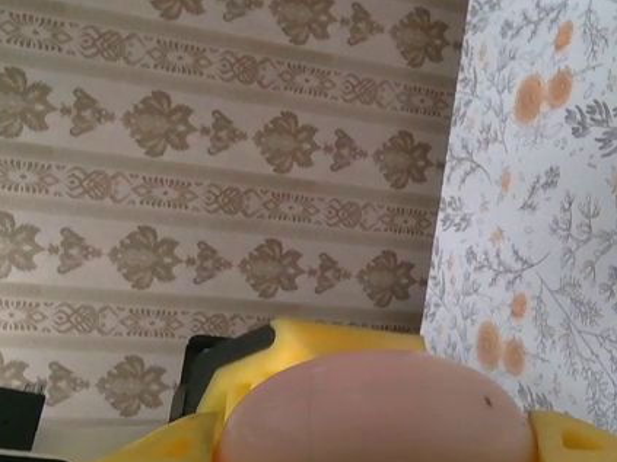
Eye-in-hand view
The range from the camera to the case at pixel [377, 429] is 2.9 inches.
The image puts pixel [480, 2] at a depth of 21.2 inches.
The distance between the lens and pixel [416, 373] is 3.1 inches.
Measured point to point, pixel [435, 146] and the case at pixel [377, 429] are 24.4 inches apart.
